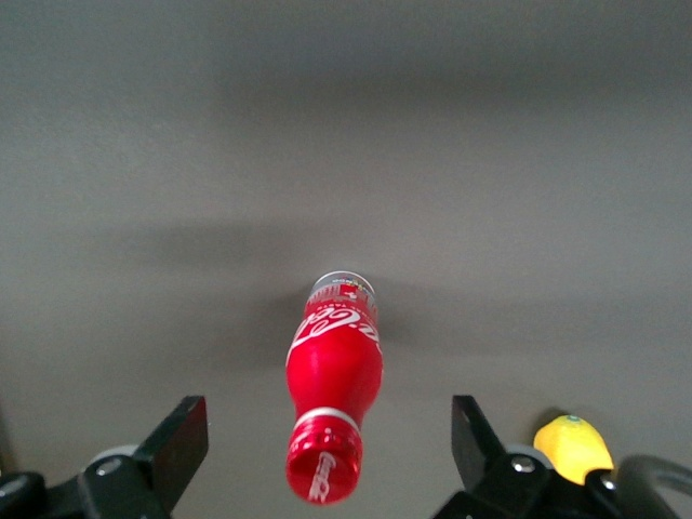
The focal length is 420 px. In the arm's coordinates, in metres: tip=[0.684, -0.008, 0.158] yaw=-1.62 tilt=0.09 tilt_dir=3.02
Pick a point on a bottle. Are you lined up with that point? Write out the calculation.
Bottle: pixel (333, 369)
Where the gripper would land: (328, 376)
Gap right in the picture ≈ 0.001 m
Gap up in the picture ≈ -0.001 m
Picture right, in the arm's axes = (cos(yaw), sin(yaw)) = (cos(-1.62), sin(-1.62)) = (-0.049, -0.999)
Picture up, in the arm's axes = (-sin(yaw), cos(yaw)) = (0.999, -0.049)
Move = gap right · picture right + gap up · picture up = 0.001 · (-0.049, -0.999) + (-0.001) · (0.999, -0.049) = (-0.001, -0.001) m
New position = tip + move = (0.684, -0.008) + (-0.001, -0.001) = (0.683, -0.009) m
Distance to move = √((-0.001)² + (-0.001)²) = 0.001 m
Lined up (within 0.02 m)? 0.001 < 0.02, so yes
